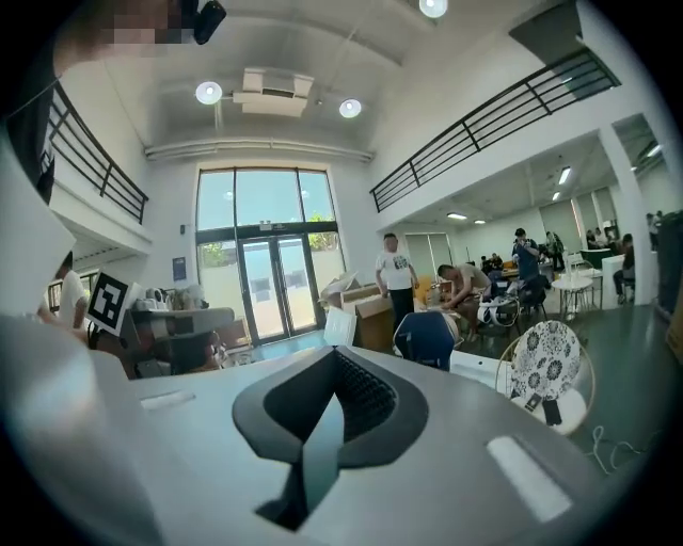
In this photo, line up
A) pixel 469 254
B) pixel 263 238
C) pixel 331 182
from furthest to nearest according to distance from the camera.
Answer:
pixel 469 254
pixel 331 182
pixel 263 238

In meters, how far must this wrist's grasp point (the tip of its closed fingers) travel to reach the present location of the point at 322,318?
3.83

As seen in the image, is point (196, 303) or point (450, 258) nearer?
point (196, 303)

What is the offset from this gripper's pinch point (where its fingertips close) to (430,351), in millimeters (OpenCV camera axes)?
(643, 526, 842)

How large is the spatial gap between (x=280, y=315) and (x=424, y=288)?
430.9cm

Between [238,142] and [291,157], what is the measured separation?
4.458ft

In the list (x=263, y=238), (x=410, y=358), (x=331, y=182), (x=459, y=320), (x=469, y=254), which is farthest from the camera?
(x=469, y=254)

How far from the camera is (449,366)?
2.858 ft

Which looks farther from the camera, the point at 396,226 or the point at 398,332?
the point at 396,226

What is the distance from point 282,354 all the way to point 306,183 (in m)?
4.07

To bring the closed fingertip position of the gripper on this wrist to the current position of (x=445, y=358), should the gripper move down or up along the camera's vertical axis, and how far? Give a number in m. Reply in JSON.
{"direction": "down", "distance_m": 0.566}

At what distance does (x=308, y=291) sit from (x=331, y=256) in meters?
1.05

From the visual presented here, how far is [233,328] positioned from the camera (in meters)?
2.54

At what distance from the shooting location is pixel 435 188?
2.69 m

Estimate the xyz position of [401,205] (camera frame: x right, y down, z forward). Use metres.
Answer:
(1.505, -1.471, 3.537)

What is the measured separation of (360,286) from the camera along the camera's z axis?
3.59 meters

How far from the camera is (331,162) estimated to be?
4.11 meters

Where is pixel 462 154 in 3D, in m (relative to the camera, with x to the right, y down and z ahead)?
(2.267, -2.067, 2.141)

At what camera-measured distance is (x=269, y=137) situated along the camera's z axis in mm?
3171

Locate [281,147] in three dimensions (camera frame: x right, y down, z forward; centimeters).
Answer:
(-137.3, -289.5, 326.0)

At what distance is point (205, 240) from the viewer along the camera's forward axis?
2.82 metres

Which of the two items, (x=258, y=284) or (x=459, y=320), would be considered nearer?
(x=459, y=320)

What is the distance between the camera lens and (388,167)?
379.8 cm

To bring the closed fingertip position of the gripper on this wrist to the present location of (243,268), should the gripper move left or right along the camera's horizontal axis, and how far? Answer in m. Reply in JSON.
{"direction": "left", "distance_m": 1.991}

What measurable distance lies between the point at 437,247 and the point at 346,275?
446.1cm

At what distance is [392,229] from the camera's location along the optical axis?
473.3cm

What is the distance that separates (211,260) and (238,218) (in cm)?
110.1
